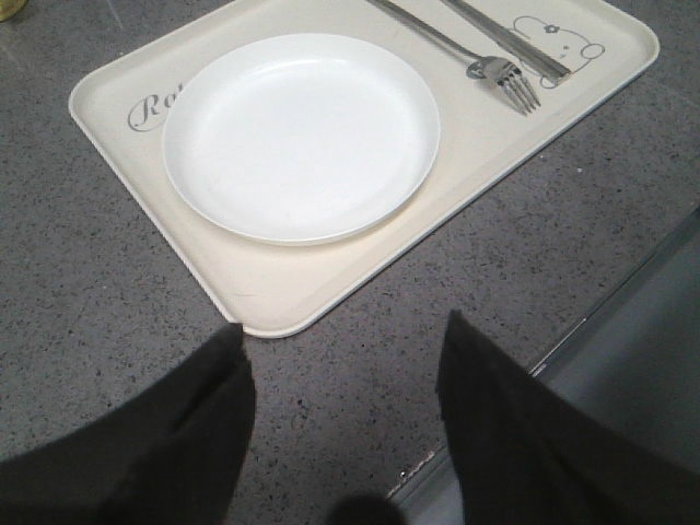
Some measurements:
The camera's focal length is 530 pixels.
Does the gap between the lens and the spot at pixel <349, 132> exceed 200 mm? Yes.
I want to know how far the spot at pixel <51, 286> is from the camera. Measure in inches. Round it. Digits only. 13
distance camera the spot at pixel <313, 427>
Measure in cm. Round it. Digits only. 27
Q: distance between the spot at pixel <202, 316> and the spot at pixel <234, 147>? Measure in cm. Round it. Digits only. 13
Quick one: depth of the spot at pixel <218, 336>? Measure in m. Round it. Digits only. 0.10
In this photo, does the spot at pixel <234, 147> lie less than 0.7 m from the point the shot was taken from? Yes.
